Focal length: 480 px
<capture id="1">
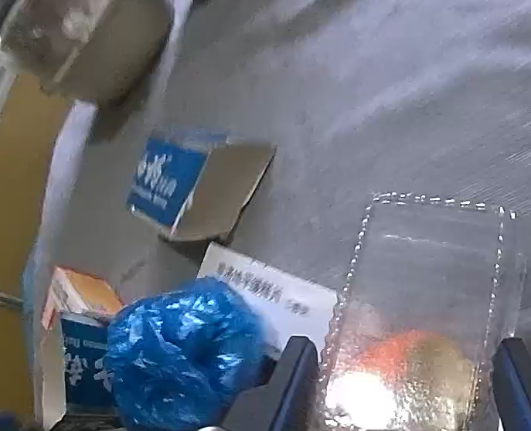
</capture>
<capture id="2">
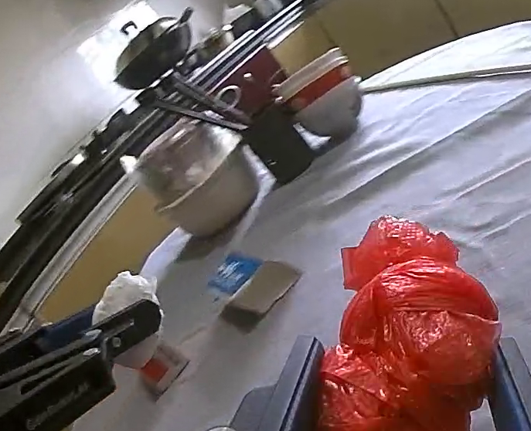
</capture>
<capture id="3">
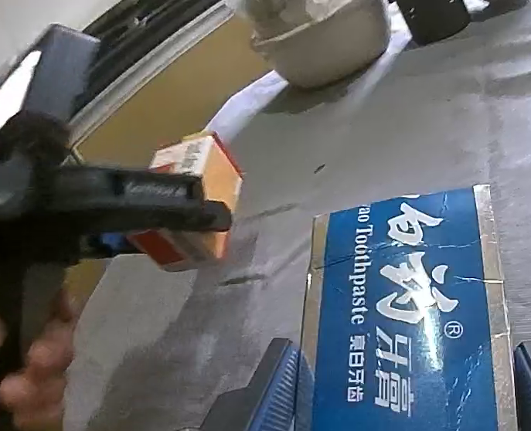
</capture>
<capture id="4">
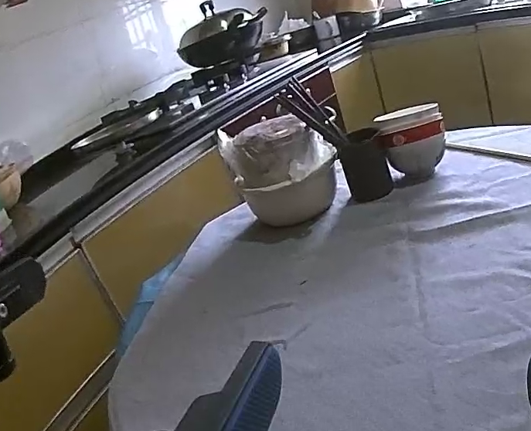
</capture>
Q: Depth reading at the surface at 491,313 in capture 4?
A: 427 mm
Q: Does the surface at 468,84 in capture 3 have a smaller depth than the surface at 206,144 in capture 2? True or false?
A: true
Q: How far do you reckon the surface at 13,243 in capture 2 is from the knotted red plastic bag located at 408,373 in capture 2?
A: 1369 mm
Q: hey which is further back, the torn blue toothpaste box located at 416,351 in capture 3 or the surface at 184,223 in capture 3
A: the surface at 184,223 in capture 3
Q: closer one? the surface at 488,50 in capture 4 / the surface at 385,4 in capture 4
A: the surface at 488,50 in capture 4
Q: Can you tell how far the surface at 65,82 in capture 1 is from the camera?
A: 434 mm
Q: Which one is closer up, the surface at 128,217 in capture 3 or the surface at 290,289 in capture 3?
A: the surface at 128,217 in capture 3
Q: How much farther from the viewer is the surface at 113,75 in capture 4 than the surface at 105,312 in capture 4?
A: 685 mm
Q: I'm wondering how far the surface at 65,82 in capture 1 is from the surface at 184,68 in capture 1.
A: 136 mm
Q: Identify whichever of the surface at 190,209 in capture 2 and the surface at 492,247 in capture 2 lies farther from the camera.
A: the surface at 190,209 in capture 2
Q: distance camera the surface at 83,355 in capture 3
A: 401 mm
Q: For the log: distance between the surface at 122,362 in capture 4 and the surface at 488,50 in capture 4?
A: 1557 mm
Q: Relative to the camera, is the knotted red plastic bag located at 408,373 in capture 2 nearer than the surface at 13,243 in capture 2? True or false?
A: true
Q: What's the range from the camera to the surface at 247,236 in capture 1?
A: 262 mm
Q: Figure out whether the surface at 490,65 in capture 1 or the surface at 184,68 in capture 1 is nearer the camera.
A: the surface at 490,65 in capture 1
